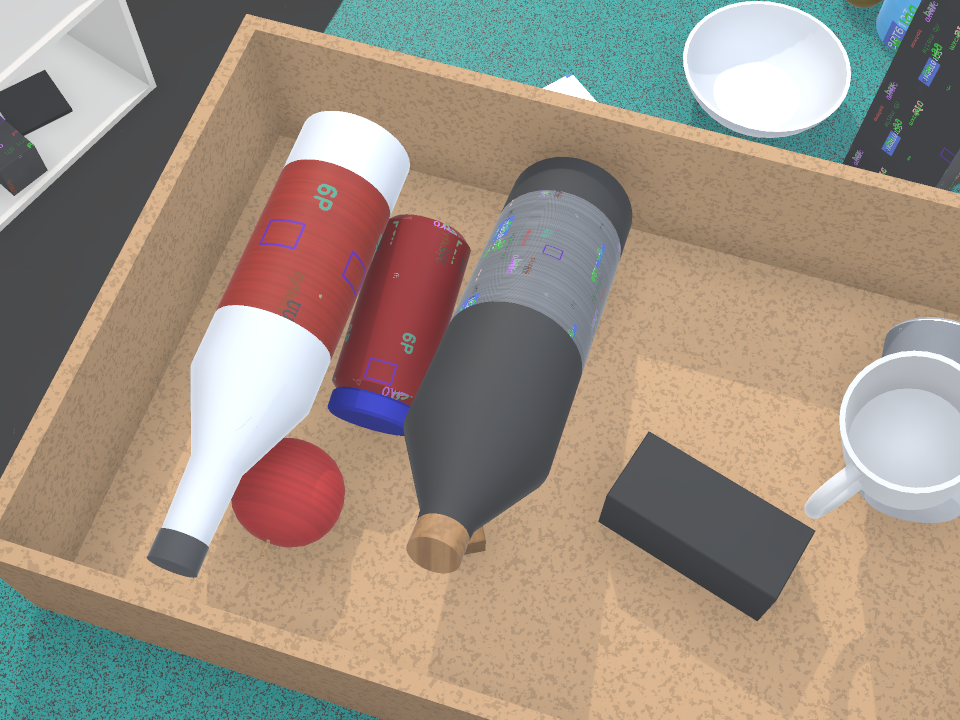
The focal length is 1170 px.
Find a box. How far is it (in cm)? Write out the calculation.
Pixel: (705, 526)
Opposite edges: (620, 476), (788, 577)
Size in pixels = √((788 - 620)² + (577 - 476)²) = 196 px
True size ≈ 11.6 cm
Distance = focal length × true size / size in pixels = 1170 × 11.6 / 196 = 69.2 cm
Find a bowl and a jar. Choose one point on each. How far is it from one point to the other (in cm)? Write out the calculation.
Bowl: pixel (766, 68), depth ≈ 93.6 cm
Jar: pixel (398, 322), depth ≈ 74.8 cm
Gap in the image plane ≈ 35.2 cm
Depth gap = 93.6 - 74.8 = 18.8 cm
Straight-line distance = √(gap in the image plane² + depth gap²) = √(35.2² + 18.8²) = 39.9 cm
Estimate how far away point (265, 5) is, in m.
2.194
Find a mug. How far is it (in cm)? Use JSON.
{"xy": [898, 435], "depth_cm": 71.7}
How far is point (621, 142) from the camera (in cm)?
78.4
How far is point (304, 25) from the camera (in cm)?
217.3
